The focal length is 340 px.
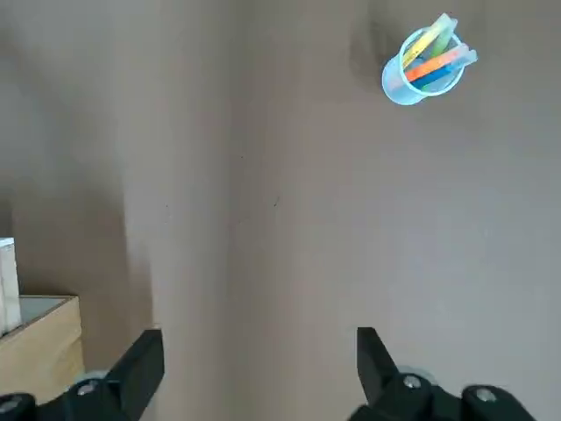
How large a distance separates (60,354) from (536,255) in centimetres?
84.4

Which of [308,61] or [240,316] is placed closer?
[308,61]

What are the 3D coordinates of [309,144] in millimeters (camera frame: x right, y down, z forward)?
(47, -114, 573)

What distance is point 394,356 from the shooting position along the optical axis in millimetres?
621

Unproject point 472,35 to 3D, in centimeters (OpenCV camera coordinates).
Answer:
(30.9, -28.7, 54.7)

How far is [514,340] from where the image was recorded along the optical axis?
0.614m

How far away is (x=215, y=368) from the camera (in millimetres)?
630

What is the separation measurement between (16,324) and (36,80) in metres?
0.395

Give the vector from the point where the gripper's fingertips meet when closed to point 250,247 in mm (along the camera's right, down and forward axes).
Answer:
(-47, 8, 443)

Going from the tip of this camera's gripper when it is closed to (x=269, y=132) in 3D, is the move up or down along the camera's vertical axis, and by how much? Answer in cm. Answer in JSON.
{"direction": "up", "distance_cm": 18.9}

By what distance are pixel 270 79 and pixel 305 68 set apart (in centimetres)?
6.0

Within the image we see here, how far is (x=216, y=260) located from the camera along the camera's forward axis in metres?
0.602

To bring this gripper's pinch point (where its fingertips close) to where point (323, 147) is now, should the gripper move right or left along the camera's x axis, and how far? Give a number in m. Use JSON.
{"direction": "right", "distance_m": 0.080}

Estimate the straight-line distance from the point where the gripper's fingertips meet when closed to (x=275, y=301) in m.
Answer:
0.467

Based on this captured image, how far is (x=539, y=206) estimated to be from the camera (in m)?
0.581

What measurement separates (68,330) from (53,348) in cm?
3.8

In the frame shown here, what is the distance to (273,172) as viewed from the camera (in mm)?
580

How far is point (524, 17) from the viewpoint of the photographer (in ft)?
1.778

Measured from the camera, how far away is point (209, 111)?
0.568 metres

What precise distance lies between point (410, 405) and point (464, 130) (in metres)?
0.583

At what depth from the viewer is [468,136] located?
0.568 metres

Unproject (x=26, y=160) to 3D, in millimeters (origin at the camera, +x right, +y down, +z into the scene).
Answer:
(-442, -89, 584)

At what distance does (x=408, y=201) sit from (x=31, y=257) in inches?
26.73

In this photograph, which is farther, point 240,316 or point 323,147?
point 240,316
